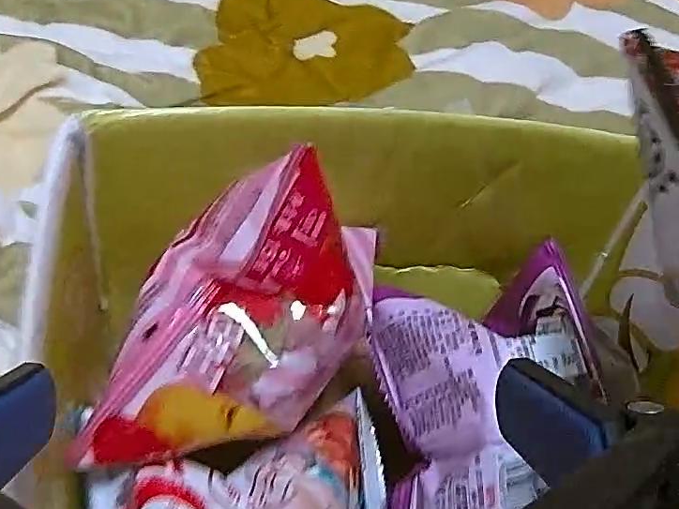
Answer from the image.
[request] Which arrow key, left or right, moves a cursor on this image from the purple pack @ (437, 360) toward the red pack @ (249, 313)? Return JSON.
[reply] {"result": "left"}
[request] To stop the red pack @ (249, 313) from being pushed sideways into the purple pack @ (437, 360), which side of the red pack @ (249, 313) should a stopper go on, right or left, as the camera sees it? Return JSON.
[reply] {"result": "right"}
